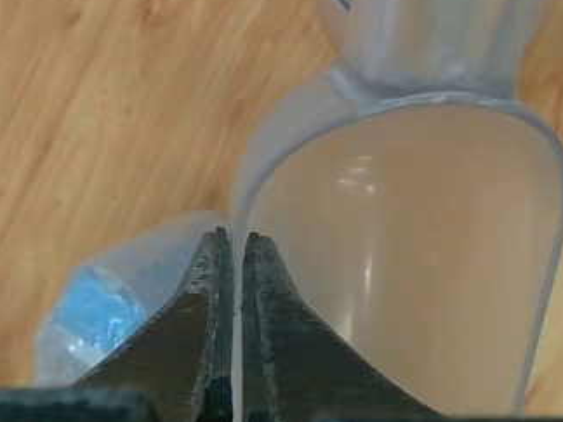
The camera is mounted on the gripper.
- 3D distance between point 80,211 and point 348,184 (m): 0.462
- 3D distance between point 518,304 and point 242,52 (m): 0.430
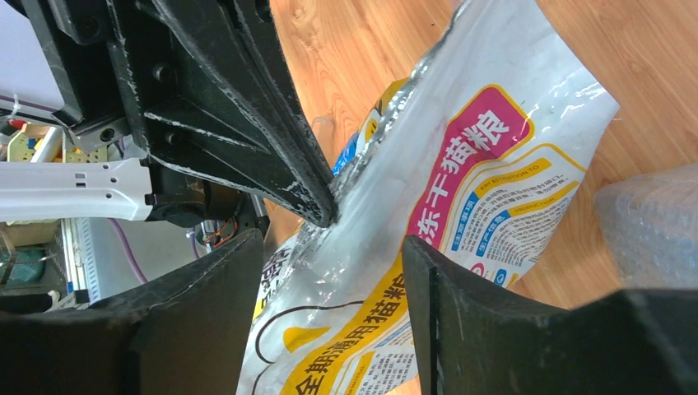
- 3D distance between point 691,165 and point 300,313 (m): 0.313
- 3D distance between point 589,179 and point 471,262 (m): 0.206
